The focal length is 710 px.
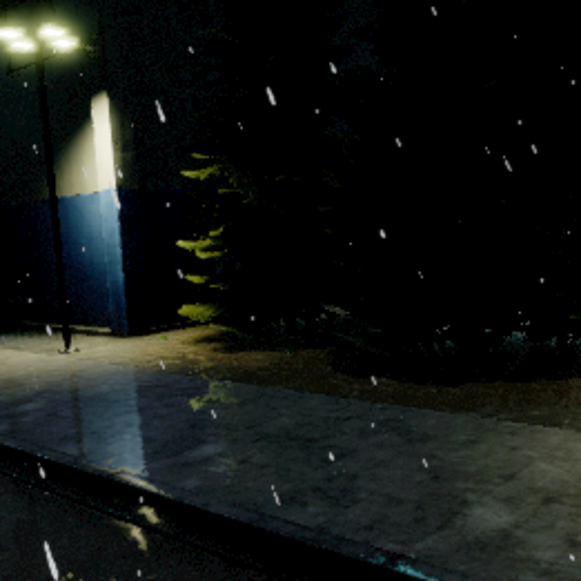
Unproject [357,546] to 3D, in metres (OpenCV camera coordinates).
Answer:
(0.72, 2.74, 7.48)

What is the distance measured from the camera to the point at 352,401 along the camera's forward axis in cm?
1371

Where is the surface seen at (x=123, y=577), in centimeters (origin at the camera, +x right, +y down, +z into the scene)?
(-181, 317, 779)

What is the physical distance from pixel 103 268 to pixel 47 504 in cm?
1736

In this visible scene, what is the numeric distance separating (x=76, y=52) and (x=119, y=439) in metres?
18.6

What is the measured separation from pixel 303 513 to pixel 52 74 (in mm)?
23751

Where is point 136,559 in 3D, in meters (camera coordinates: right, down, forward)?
(-1.75, 3.13, 8.20)

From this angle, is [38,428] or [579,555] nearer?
[579,555]

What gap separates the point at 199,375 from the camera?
18021 millimetres

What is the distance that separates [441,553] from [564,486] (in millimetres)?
2435

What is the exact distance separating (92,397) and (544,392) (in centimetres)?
953

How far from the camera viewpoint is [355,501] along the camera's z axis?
875 cm

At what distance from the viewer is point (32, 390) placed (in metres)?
16.7

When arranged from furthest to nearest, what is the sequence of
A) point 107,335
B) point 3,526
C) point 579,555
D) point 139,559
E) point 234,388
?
point 107,335, point 234,388, point 3,526, point 139,559, point 579,555

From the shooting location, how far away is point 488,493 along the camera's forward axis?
8.72 metres

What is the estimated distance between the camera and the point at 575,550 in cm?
706

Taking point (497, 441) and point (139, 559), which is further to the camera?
point (497, 441)

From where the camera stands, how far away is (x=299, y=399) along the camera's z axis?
14179 millimetres

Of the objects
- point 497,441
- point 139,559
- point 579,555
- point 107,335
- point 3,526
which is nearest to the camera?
point 579,555

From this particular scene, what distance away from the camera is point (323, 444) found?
11177 mm

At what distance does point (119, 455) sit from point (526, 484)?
245 inches

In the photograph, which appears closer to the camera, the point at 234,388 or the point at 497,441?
the point at 497,441

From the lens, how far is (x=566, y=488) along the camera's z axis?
8.68m
